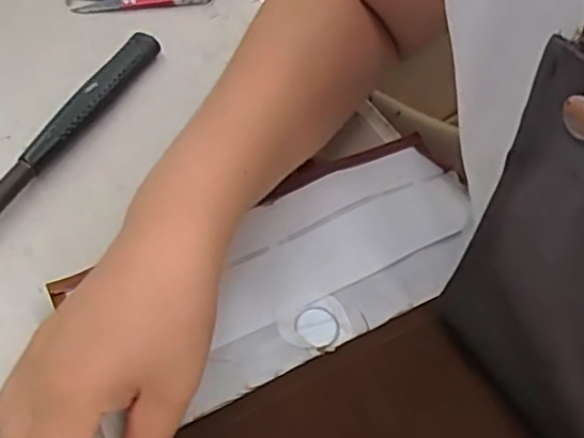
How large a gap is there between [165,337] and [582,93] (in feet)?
0.58

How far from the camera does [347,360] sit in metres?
0.34

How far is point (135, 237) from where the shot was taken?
291 millimetres

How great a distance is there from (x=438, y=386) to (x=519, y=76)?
0.15 meters

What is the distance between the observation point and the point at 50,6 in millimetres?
473

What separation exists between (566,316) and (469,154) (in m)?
0.07

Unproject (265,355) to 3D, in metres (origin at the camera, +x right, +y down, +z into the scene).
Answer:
(-0.014, 0.066, 0.336)

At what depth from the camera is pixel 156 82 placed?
436mm

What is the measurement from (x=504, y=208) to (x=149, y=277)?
0.470 ft

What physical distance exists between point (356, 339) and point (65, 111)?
0.726 feet

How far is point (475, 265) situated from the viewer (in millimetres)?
289

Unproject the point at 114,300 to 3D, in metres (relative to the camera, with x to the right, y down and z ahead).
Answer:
(-0.073, 0.034, 0.274)

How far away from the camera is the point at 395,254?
1.200 ft

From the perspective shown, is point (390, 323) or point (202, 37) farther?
point (202, 37)

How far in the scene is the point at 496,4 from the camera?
248 millimetres

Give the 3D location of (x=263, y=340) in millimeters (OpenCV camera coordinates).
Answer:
(-15, 60, 340)

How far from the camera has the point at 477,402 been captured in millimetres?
324

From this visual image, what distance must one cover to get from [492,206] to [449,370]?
0.10 meters

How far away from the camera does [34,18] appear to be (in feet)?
1.53
